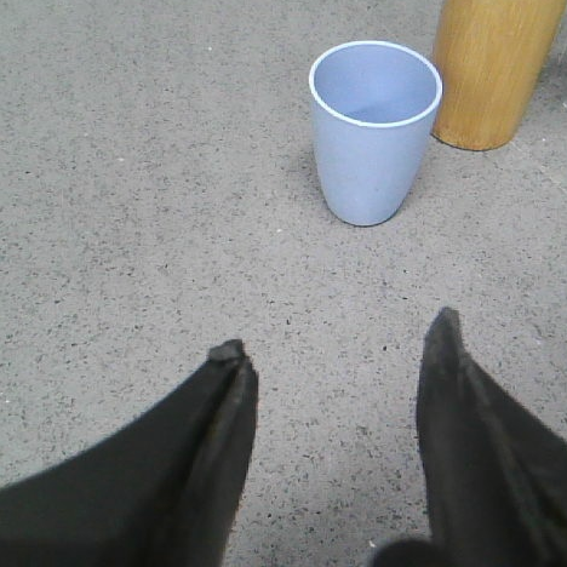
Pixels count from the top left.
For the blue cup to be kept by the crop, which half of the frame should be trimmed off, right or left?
left
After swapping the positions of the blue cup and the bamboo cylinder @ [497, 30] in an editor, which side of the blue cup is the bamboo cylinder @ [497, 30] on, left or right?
left
